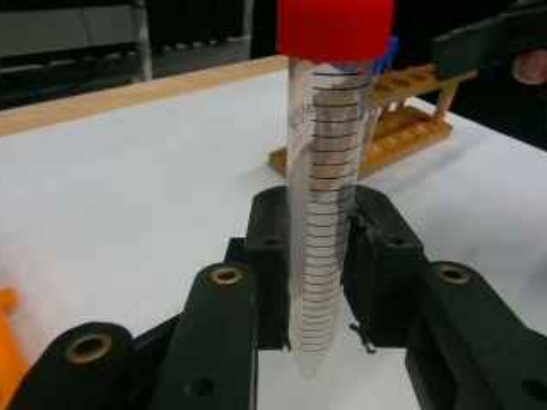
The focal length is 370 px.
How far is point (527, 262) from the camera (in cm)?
30.2
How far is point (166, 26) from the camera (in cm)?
218.5
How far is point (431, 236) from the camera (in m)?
0.31
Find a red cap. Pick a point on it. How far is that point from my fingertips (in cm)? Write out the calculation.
Where the fingertips would meet: at (316, 227), depth ≈ 11.2 cm
Red cap: at (330, 29), depth ≈ 6.1 cm
Ahead = object depth - fingertip depth = 6.1 - 11.2 = -5.1 cm
Right of the fingertips ≈ -0.2 cm
Down from the fingertips ≈ -3.6 cm
Distance = sqrt(ahead^2 + right^2 + down^2) = sqrt((-5.1)^2 + (-0.2)^2 + (-3.6)^2) = 6.2 cm
